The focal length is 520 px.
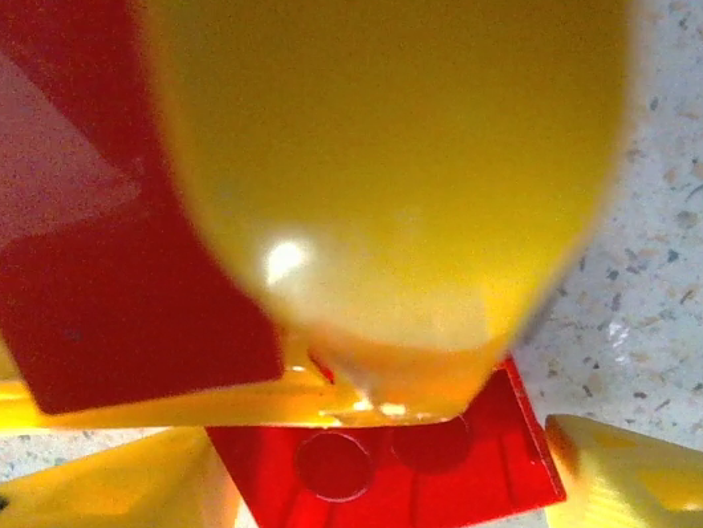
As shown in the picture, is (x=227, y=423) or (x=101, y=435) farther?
(x=101, y=435)

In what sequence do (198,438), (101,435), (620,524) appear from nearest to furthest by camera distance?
(620,524), (198,438), (101,435)

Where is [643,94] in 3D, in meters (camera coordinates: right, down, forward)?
(0.046, -0.027, 0.078)

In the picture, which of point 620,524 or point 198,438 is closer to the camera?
point 620,524

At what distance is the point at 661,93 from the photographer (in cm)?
7.8

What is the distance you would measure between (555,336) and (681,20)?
0.056 meters

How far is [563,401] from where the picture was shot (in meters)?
0.099

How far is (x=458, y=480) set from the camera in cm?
8.4

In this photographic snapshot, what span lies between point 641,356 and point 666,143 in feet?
0.129

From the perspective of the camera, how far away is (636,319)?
0.091m

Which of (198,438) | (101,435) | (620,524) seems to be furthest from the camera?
(101,435)

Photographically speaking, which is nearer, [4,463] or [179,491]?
[179,491]

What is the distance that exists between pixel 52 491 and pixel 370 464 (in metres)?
0.045

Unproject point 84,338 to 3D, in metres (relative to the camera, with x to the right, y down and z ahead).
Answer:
(-0.030, 0.008, 0.061)

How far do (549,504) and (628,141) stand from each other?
2.35 inches

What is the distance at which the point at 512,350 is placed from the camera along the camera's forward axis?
0.317ft

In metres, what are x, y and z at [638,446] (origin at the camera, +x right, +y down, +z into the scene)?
(0.042, 0.026, 0.073)

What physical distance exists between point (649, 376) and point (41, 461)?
129mm

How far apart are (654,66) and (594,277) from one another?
36 mm

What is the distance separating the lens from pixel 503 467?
0.083m

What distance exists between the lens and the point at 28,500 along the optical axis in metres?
0.066

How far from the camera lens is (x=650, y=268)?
8.8 cm

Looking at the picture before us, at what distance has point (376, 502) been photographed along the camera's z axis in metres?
0.089
